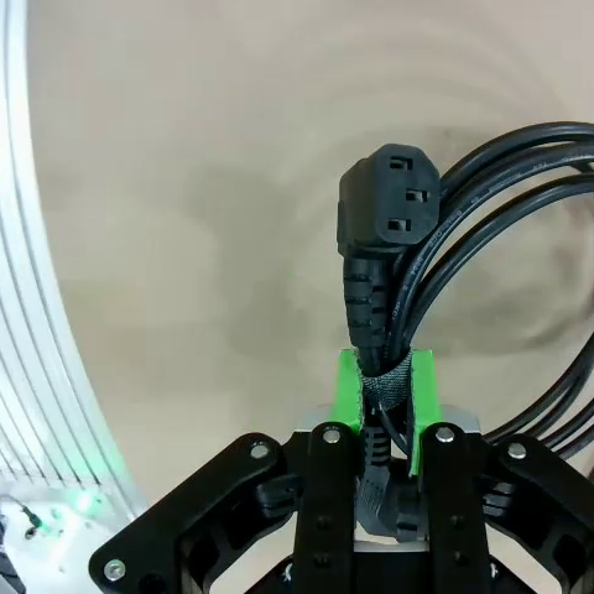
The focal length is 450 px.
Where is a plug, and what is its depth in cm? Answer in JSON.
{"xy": [390, 201], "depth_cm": 11.0}
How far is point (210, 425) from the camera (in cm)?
22.6
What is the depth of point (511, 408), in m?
0.236
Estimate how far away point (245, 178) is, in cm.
17.4
